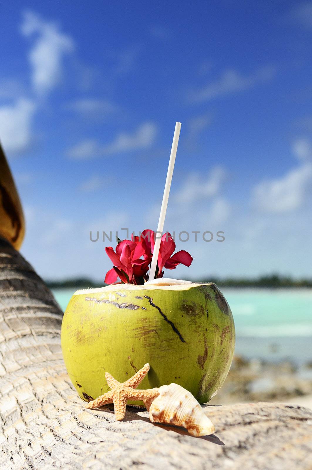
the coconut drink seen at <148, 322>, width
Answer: 16.0 centimetres
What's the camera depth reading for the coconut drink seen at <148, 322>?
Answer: 52.7 centimetres
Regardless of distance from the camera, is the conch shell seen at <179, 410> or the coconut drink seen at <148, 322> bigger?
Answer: The coconut drink
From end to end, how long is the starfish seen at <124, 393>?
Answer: 6.5 centimetres
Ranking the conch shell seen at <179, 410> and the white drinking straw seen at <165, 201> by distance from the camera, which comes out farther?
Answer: The white drinking straw
